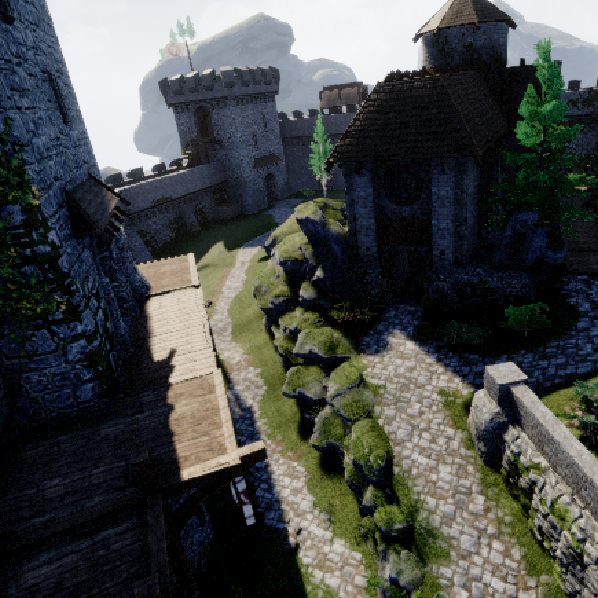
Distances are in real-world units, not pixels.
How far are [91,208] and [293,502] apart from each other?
39.6 feet

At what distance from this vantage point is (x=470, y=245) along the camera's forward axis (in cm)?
2065

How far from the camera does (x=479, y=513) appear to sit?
13.3 m

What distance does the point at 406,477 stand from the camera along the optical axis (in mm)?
14641

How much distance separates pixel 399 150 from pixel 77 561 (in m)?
17.9

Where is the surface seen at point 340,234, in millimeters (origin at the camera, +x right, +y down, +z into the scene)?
(2263, -3489, 23303)

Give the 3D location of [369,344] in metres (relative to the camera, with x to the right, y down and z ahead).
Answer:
(3.30, 2.07, 20.26)

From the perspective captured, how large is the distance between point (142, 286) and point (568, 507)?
17.6m

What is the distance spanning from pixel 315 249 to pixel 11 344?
15207 millimetres

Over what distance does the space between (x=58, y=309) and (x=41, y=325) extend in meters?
0.56

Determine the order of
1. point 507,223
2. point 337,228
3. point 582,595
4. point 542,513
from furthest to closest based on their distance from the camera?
point 337,228 > point 507,223 > point 542,513 > point 582,595

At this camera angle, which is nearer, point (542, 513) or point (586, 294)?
point (542, 513)

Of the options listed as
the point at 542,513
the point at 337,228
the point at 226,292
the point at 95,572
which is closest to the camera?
the point at 95,572

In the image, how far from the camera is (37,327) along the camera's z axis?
11.5m

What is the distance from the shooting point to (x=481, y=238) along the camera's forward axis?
20970mm

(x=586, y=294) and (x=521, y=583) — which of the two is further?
(x=586, y=294)

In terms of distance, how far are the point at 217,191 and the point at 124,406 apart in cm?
4825

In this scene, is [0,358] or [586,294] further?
[586,294]

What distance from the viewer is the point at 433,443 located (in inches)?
607

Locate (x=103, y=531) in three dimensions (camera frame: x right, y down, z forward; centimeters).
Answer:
(-384, 460, 918)

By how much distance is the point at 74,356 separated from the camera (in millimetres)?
12057

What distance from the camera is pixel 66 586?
8259 mm

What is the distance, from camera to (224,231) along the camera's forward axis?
5092 cm
